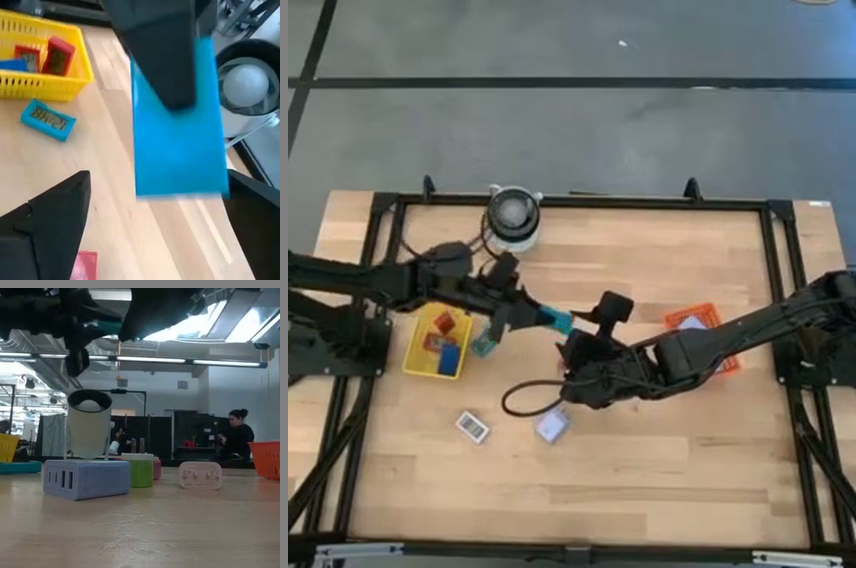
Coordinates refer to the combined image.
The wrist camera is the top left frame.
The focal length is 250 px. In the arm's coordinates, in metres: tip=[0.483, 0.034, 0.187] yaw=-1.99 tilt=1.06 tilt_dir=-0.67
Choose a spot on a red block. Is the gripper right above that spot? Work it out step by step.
Red block: pixel (58, 56)
Where the gripper would land: (159, 182)
Error right in the picture ~ -0.062 m
Error up in the picture ~ 0.253 m
Picture right, in the arm's axes = (cos(yaw), sin(yaw)) = (cos(-1.99), sin(-1.99)) = (-0.407, -0.913)
Picture up, in the arm's axes = (-sin(yaw), cos(yaw)) = (0.913, -0.407)
Move = error right * picture right + error up * picture up = -0.062 * (-0.407, -0.913) + 0.253 * (0.913, -0.407) = (0.256, -0.046) m
New position = tip + move = (0.483, 0.034) + (0.256, -0.046) = (0.739, -0.012) m
Length of the move = sqrt(0.256**2 + (-0.046)**2) = 0.260 m
Lined up (within 0.02 m)? 0.260 >= 0.02, so no
